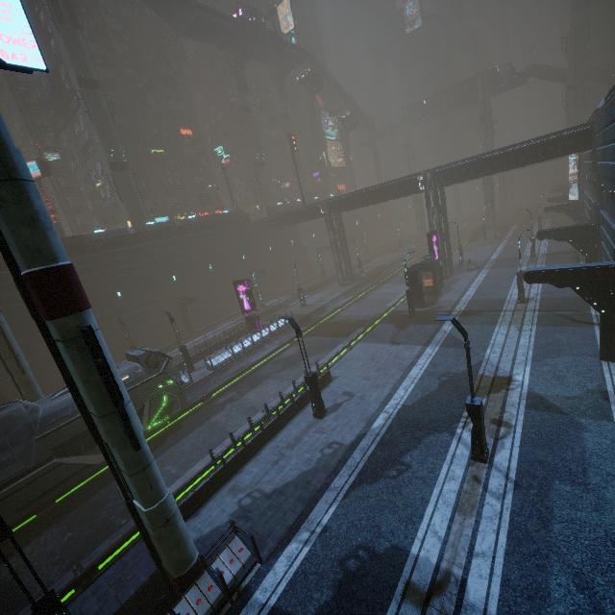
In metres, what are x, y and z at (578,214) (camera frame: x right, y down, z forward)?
(31.67, -10.86, 36.00)

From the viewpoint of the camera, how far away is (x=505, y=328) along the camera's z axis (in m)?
21.0

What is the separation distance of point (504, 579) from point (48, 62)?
210 ft

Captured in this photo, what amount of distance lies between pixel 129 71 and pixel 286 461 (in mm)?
56059

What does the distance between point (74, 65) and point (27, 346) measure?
102ft

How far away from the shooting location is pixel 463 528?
30.6 ft

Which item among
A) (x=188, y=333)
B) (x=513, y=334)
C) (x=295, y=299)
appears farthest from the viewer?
(x=295, y=299)

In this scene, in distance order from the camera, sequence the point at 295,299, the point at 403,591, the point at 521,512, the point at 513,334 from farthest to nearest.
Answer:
the point at 295,299 → the point at 513,334 → the point at 521,512 → the point at 403,591

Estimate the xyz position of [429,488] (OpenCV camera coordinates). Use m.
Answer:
(4.31, 6.42, 10.91)

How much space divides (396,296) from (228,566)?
106 feet

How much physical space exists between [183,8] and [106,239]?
104 ft

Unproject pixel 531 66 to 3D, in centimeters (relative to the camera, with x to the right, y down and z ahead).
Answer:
(4269, -4579, 5850)

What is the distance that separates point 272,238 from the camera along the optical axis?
168 ft

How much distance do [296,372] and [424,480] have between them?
14.2 metres

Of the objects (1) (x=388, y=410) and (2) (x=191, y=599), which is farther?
(1) (x=388, y=410)

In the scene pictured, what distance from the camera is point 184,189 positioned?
5162 cm

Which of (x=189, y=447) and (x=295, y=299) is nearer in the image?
(x=189, y=447)

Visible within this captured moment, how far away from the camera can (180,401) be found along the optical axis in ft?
67.4

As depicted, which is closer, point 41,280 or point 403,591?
point 41,280

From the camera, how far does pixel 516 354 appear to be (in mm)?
17688

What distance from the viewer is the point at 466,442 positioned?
1246 centimetres

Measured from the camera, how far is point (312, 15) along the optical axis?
255 ft

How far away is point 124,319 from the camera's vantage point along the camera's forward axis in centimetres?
3378
